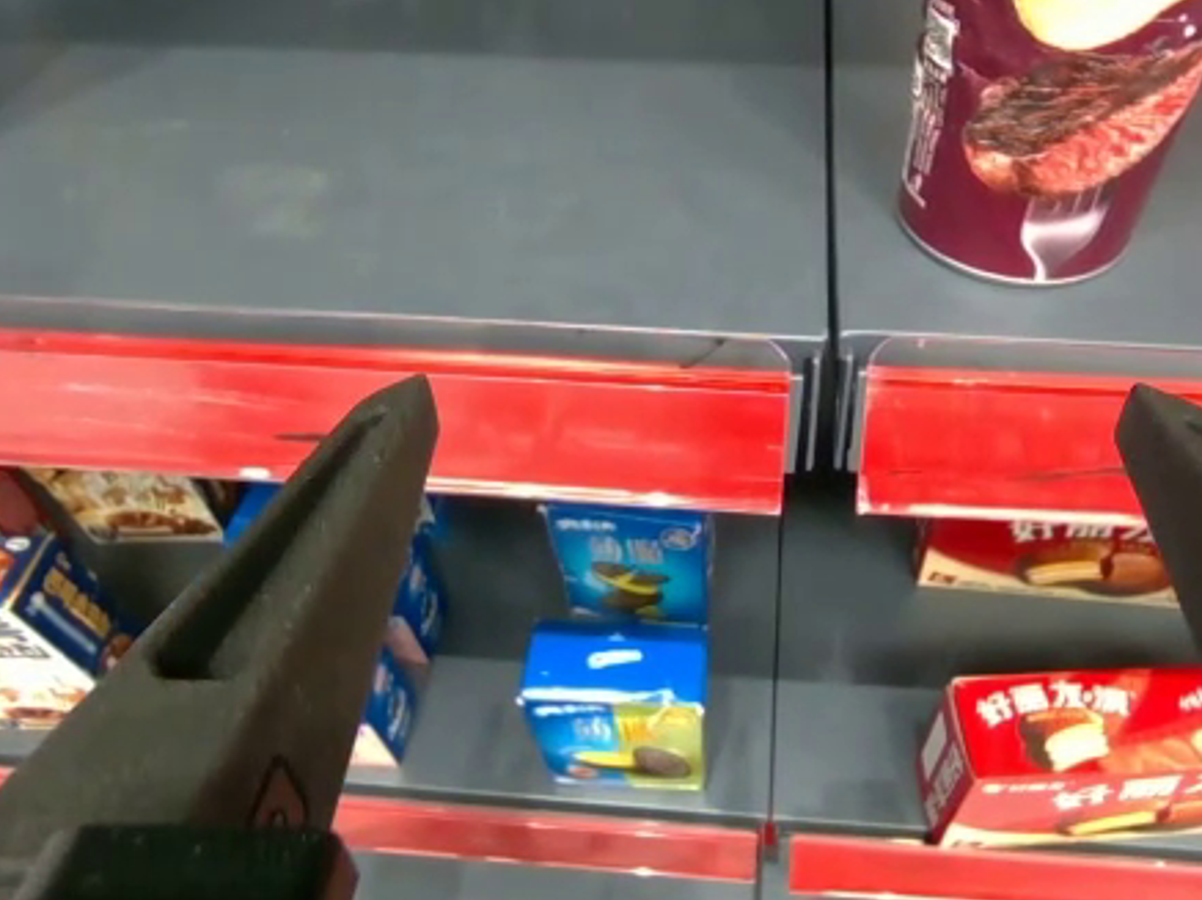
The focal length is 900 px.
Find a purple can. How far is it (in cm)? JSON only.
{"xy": [1074, 26], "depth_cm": 18.6}
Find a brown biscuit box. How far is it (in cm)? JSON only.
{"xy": [1027, 557], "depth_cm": 61.2}
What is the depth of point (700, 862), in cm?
56.1
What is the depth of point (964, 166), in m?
0.221
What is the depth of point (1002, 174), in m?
0.216
